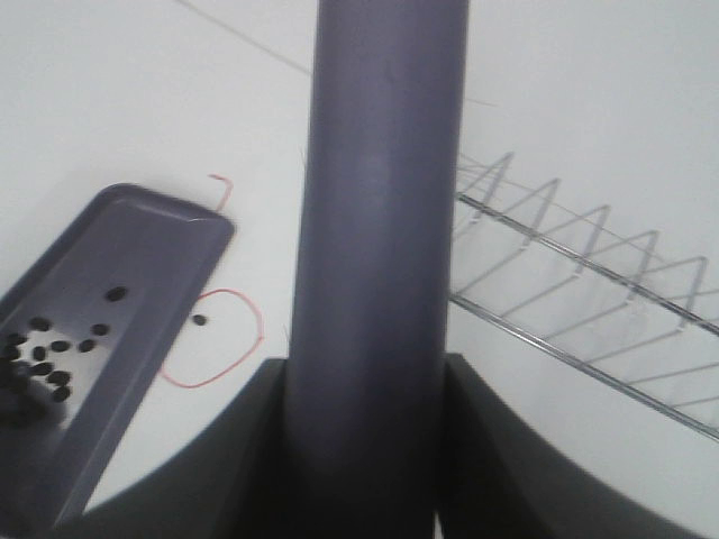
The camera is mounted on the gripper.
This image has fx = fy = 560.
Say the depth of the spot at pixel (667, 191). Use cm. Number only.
51

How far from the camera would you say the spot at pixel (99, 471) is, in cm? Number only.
35

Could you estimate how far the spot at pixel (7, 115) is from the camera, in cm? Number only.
41

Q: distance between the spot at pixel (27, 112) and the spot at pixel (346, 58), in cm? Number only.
40

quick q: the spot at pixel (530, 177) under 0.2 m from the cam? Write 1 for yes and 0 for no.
0

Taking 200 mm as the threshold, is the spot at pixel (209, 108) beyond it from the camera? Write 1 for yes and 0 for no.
1

